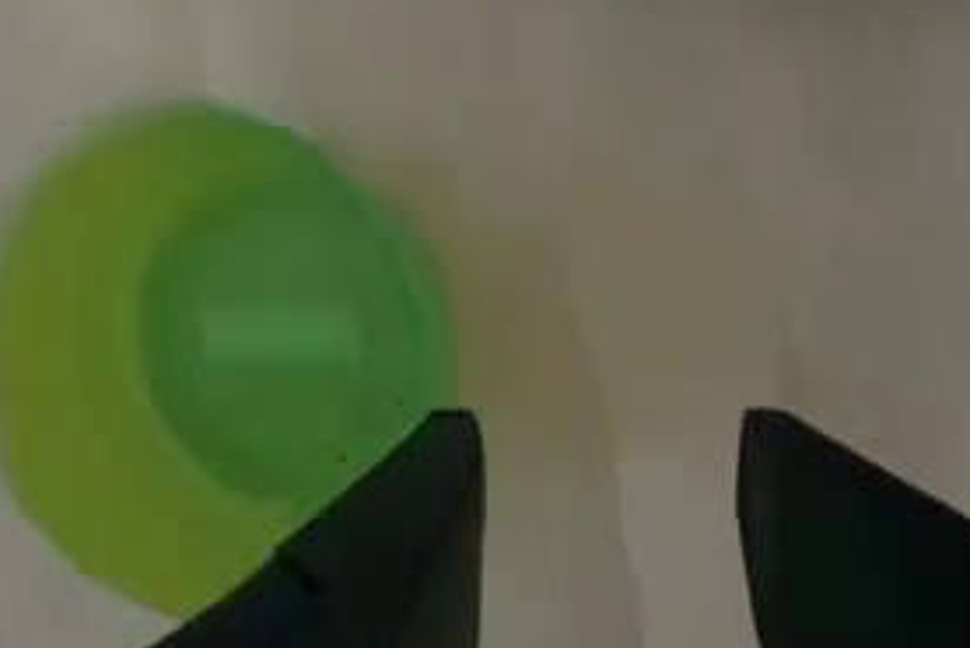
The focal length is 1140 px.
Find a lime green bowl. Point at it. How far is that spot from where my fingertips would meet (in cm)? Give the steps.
Where the fingertips would meet: at (629, 462), depth: about 11.0 cm
Lime green bowl: at (215, 302), depth: about 30.6 cm
Forward = object depth - fingertip depth = 30.6 - 11.0 = 19.6 cm
Right of the fingertips: about -9.3 cm
Down from the fingertips: about -0.8 cm
Straight-line distance = sqrt(forward^2 + right^2 + down^2) = sqrt(19.6^2 + (-9.3)^2 + (-0.8)^2) = 21.7 cm
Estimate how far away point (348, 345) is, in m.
0.297
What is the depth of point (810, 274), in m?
0.266
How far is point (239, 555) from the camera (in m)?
0.291
